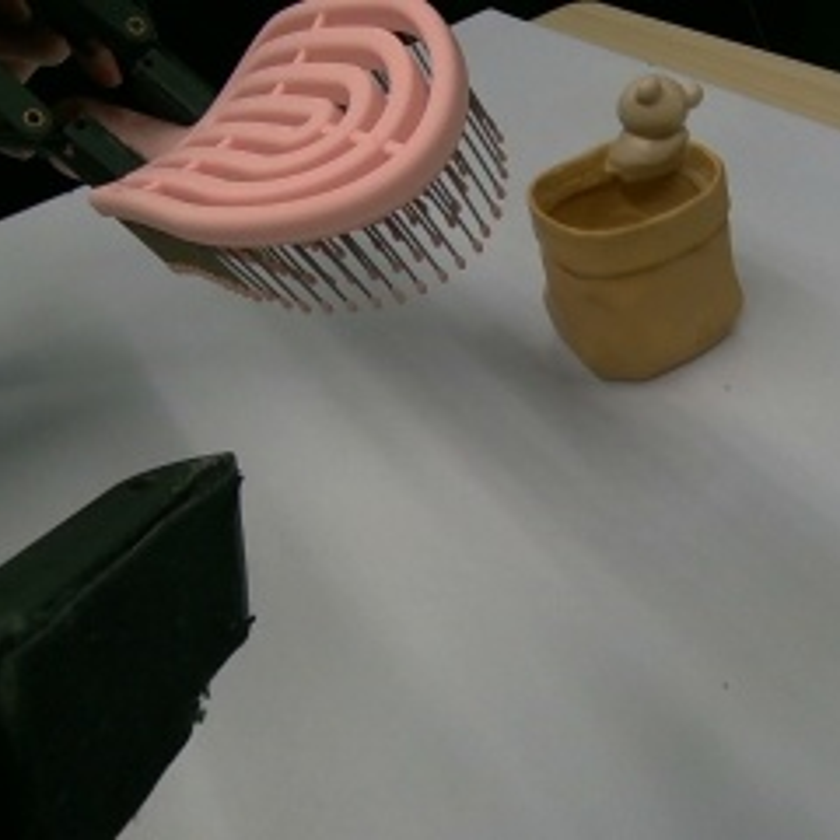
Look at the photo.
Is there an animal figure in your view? Yes, there is.
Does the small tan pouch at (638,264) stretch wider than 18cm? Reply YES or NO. NO
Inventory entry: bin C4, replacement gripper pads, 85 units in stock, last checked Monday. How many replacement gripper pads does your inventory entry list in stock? 85 units
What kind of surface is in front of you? A plain white tabletop
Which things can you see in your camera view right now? I can see a pink hairbrush, a yellowish-tan sack-shaped pot with a small bear figure on its rim, and dark gripper parts.
